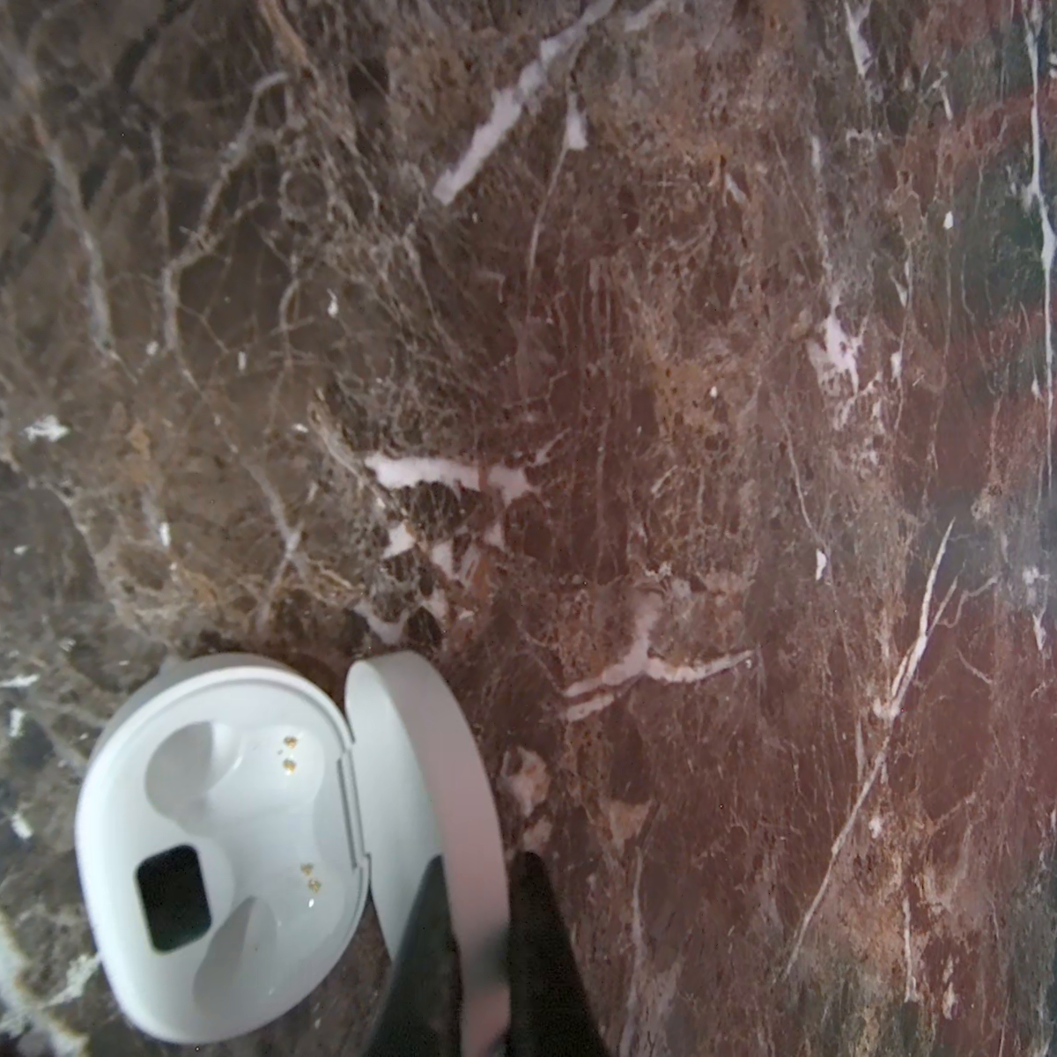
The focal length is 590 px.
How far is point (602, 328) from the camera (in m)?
0.147
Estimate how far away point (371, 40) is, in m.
0.116
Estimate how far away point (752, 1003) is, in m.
0.190
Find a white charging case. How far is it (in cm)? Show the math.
Pixel: (257, 805)
Opposite edges: (292, 670), (292, 1007)
Apparent span = 1007 − 670 = 337 px
True span ≈ 5.6 cm
Depth = focal length × true span ÷ apparent span = 590 × 5.6 ÷ 337 = 9.8 cm
